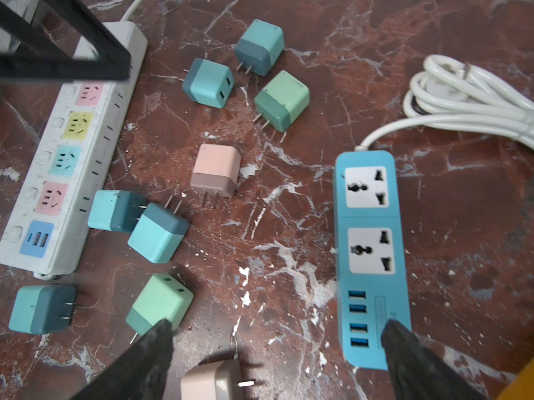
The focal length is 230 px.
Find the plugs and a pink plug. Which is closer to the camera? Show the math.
Plugs: pixel (159, 232), depth: about 22.1 cm
Pink plug: pixel (211, 380), depth: about 18.2 cm
Compare the depths: 18.2 < 22.1
Answer: pink plug
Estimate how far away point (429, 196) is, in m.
0.212
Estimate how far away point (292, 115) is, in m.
0.239
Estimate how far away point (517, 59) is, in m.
0.227
